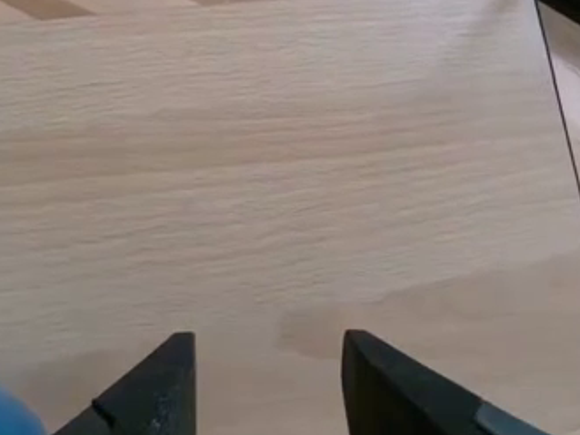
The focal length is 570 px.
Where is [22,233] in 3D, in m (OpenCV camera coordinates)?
(-0.097, 0.005, 0.196)

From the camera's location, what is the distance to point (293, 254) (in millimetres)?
226

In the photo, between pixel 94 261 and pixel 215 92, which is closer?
pixel 94 261

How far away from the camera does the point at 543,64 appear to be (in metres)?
0.275

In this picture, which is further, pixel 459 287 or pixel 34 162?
pixel 459 287

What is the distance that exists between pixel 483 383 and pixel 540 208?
80 millimetres

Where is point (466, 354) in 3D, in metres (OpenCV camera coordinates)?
(0.072, 0.057, 0.242)

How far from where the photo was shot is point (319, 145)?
0.775ft

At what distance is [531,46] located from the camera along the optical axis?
274 mm

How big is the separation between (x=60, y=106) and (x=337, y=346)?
14.1cm

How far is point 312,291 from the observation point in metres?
0.226

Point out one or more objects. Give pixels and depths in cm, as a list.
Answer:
- wooden shelf (177,171): 21.7 cm

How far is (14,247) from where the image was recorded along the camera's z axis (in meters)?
0.194

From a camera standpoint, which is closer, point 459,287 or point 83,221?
point 83,221

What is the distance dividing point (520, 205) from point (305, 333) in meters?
0.112

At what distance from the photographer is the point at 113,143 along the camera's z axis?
8.30 inches

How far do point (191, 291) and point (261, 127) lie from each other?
0.071m

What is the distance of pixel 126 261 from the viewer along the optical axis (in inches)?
8.10
